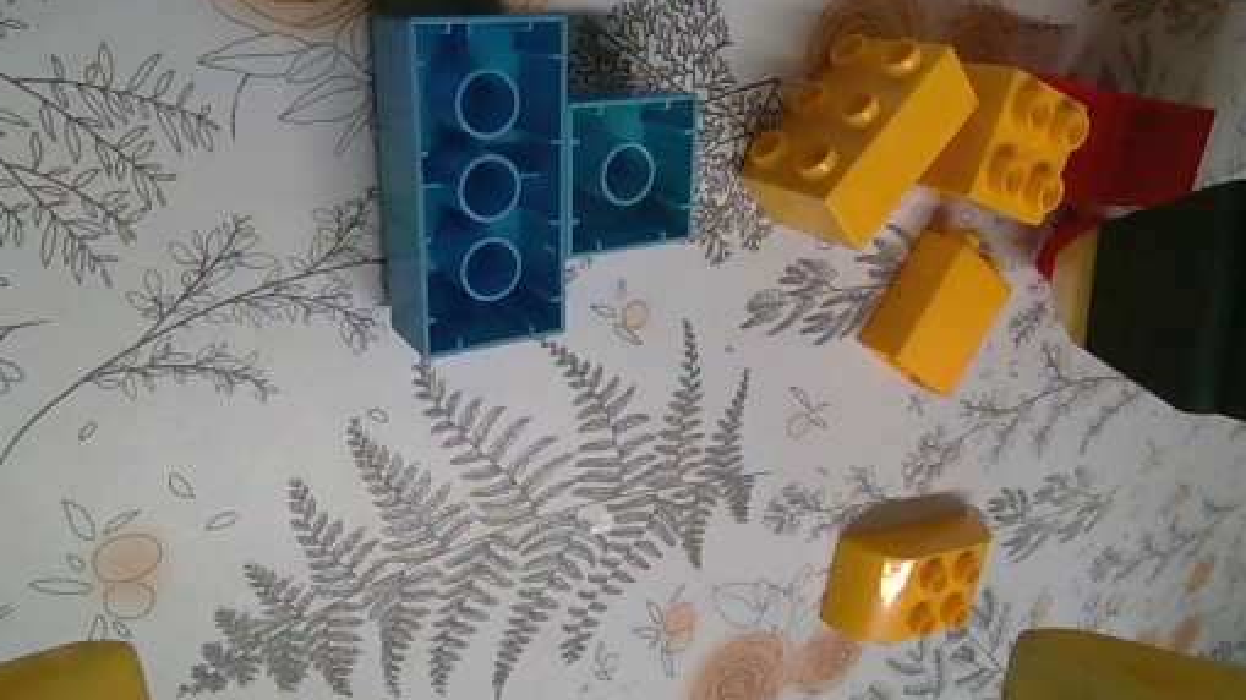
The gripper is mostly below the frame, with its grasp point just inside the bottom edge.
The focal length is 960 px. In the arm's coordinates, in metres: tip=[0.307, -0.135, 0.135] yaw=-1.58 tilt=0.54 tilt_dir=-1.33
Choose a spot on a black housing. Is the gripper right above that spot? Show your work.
Black housing: at (1212, 290)
Spot straight below the gripper: (270, 338)
Offset right in the picture ≈ 0.217 m
Offset up in the picture ≈ -0.007 m, after correcting for the viewing angle (in raw pixels, the point is above the landing spot)
Picture right, in the arm's axes = (cos(yaw), sin(yaw)) = (cos(-1.58), sin(-1.58)) = (-0.009, -1.000)
Picture up, in the arm's axes = (-sin(yaw), cos(yaw)) = (1.000, -0.009)
Move = offset right * picture right + offset up * picture up = 0.217 * (-0.009, -1.000) + (-0.007) * (1.000, -0.009) = (-0.009, -0.217) m
New position = tip + move = (0.307, -0.135) + (-0.009, -0.217) = (0.298, -0.352) m
Distance to move = sqrt((-0.009)^2 + (-0.217)^2) = 0.217 m
Lined up (within 0.02 m)? 0.217 >= 0.02, so no
